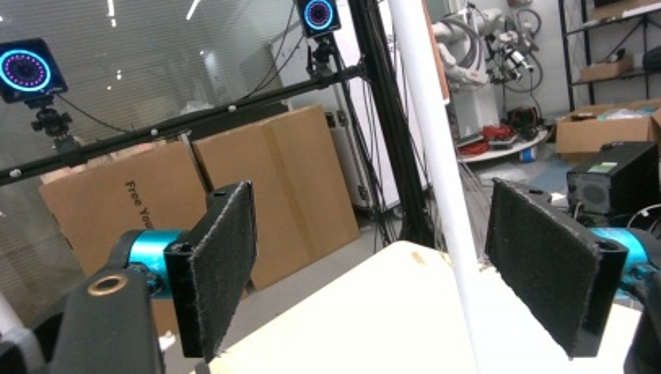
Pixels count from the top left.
[request] For my depth test, please say which of the point at (319, 210) and the point at (531, 17) is the farther object.
[reply] point at (531, 17)
[request] For my depth test, please say which of the point at (370, 70) and the point at (658, 31) is the farther object.
[reply] point at (658, 31)
[request] What's the range from the camera to the point at (350, 147)? In meters, please. Digits only.
[reply] 2.28
[request] distance from camera to the point at (13, 291)? In meters, please. Digits only.
[reply] 2.11
[request] Distance from the point at (370, 70) to the point at (531, 17)? In meters, please. Digits only.
[reply] 2.38
